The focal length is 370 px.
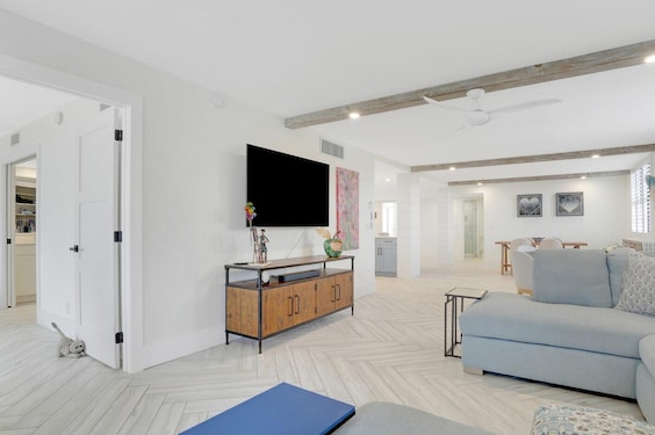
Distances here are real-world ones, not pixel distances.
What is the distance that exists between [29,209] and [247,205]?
14.4ft

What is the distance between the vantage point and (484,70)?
10.0ft

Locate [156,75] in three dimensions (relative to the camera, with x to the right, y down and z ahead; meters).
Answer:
(-1.41, -1.17, 3.10)

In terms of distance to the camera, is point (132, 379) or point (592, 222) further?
point (592, 222)

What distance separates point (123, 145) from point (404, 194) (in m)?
6.02

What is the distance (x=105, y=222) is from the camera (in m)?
3.06

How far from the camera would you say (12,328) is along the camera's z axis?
4048 millimetres

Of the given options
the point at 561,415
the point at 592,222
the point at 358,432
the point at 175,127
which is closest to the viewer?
the point at 358,432

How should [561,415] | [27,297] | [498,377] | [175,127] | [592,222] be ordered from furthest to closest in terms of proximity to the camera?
[592,222] > [27,297] > [175,127] > [498,377] > [561,415]

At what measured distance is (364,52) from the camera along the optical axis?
9.15ft

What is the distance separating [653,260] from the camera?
2647 mm

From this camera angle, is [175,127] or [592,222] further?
[592,222]

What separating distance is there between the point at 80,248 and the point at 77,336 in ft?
2.68

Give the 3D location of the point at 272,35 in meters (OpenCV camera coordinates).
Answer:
(-0.38, -1.25, 2.54)

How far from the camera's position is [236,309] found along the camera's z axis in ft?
11.5

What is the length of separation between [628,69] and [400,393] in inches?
125

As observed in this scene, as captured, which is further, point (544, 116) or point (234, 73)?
point (544, 116)

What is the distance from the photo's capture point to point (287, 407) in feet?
4.33

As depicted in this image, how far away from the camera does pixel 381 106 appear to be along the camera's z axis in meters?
3.77

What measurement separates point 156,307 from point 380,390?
6.27ft

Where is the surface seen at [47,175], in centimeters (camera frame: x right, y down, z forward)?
(-305, -46, 411)

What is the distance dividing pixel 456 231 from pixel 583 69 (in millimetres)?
9625

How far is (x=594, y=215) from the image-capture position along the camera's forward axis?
31.3ft
